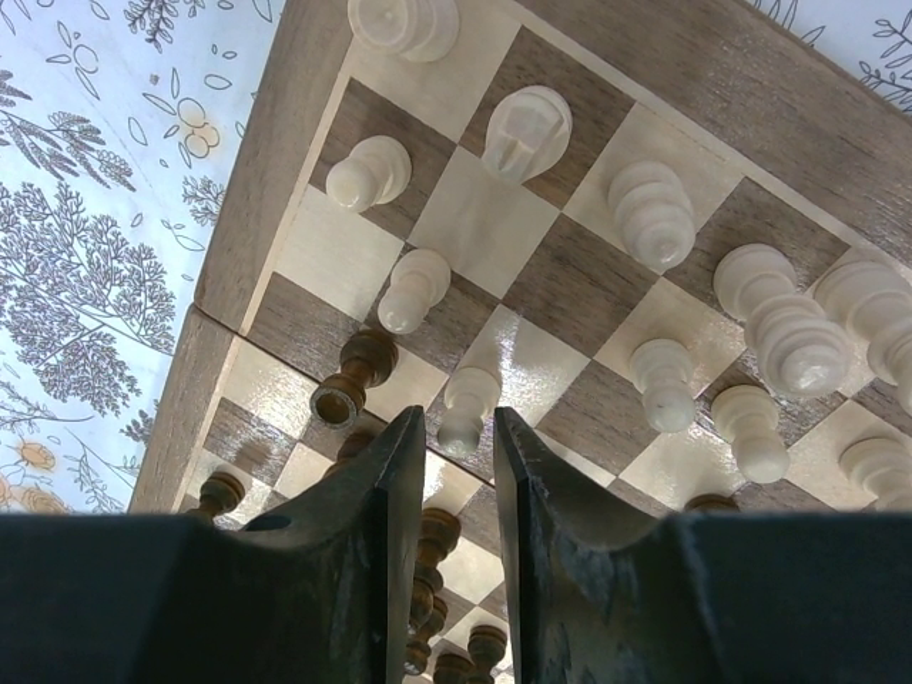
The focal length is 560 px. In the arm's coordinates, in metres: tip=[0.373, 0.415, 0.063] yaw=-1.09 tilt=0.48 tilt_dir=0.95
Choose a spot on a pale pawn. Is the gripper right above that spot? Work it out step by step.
Pale pawn: at (745, 413)
Spot straight below the gripper: (455, 420)
Error right in the picture ≈ 0.075 m
Error up in the picture ≈ 0.003 m
Picture right, in the arm's axes = (cos(yaw), sin(yaw)) = (cos(-1.09), sin(-1.09)) = (0.462, -0.887)
Picture up, in the arm's axes = (-sin(yaw), cos(yaw)) = (0.887, 0.462)
Move = error right * picture right + error up * picture up = 0.075 * (0.462, -0.887) + 0.003 * (0.887, 0.462) = (0.037, -0.065) m
New position = tip + move = (0.373, 0.415) + (0.037, -0.065) = (0.410, 0.350) m
Length of the move = sqrt(0.037^2 + (-0.065)^2) = 0.075 m
Lined up (within 0.02 m)? 0.075 >= 0.02, so no
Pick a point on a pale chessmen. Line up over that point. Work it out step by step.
Pale chessmen: at (802, 352)
Spot straight below the gripper: (455, 420)
Error right in the picture ≈ 0.070 m
Error up in the picture ≈ 0.038 m
Picture right, in the arm's axes = (cos(yaw), sin(yaw)) = (cos(-1.09), sin(-1.09)) = (0.462, -0.887)
Picture up, in the arm's axes = (-sin(yaw), cos(yaw)) = (0.887, 0.462)
Move = error right * picture right + error up * picture up = 0.070 * (0.462, -0.887) + 0.038 * (0.887, 0.462) = (0.066, -0.045) m
New position = tip + move = (0.373, 0.415) + (0.066, -0.045) = (0.439, 0.370) m
Length of the move = sqrt(0.066^2 + (-0.045)^2) = 0.080 m
Lined up before the move (within 0.02 m)? 0.080 >= 0.02, so no
